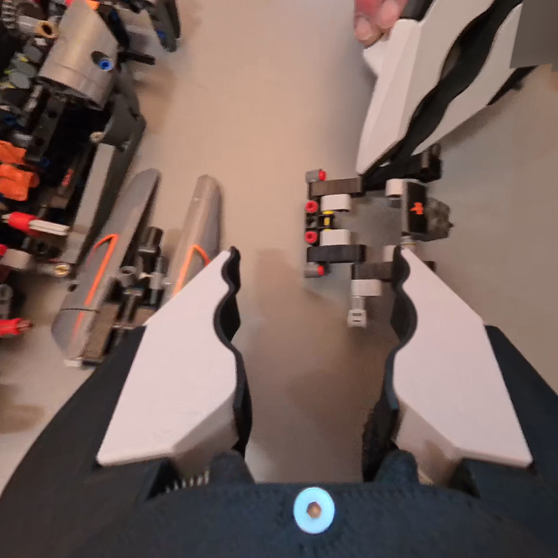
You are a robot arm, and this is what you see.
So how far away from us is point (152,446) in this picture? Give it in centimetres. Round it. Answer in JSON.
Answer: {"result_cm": 6}
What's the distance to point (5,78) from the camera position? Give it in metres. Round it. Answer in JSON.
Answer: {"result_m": 0.18}
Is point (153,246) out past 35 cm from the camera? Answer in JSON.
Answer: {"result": false}
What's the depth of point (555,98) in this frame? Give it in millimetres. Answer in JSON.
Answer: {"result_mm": 215}
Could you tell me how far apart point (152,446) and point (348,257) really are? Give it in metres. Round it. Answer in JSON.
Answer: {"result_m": 0.11}
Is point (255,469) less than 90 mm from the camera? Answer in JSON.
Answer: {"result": false}
